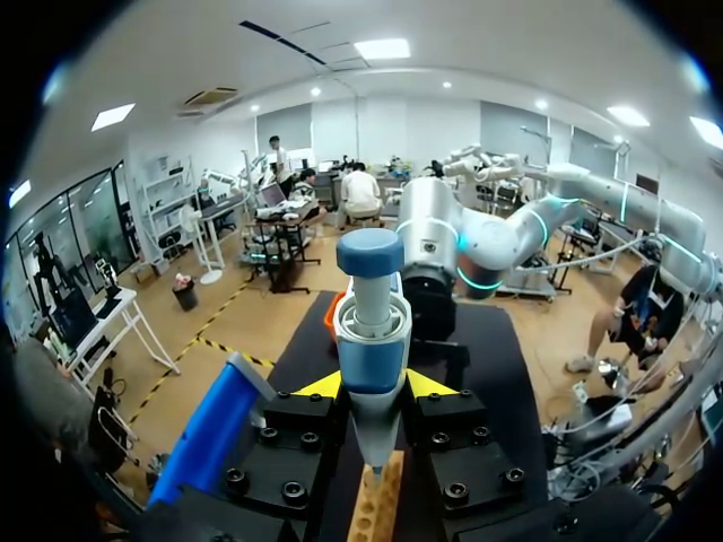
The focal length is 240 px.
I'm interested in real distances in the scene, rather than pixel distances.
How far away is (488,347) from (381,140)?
495.3cm

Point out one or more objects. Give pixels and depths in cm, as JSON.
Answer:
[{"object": "pipette", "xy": [369, 328], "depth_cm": 8.1}]

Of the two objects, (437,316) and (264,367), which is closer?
(437,316)

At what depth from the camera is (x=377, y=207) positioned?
2980 millimetres

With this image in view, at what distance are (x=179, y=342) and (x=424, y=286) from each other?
2.28 metres

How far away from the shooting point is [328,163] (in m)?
4.79

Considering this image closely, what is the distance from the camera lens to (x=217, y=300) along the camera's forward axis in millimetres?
2121

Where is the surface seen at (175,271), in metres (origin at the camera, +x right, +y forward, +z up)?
(-2.991, 2.717, 0.170)

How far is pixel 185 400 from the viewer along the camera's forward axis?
44.57 inches

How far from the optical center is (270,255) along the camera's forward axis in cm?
250.5

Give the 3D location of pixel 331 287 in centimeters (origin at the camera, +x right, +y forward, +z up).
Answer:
(-40.8, 231.6, -4.5)

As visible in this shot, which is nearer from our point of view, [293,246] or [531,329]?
[531,329]

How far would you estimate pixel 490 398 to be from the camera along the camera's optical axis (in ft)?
1.60

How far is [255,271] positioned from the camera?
8.416ft

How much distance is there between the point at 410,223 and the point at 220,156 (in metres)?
5.64

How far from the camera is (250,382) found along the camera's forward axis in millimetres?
291

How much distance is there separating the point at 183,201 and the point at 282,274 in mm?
3066

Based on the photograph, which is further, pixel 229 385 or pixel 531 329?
pixel 531 329
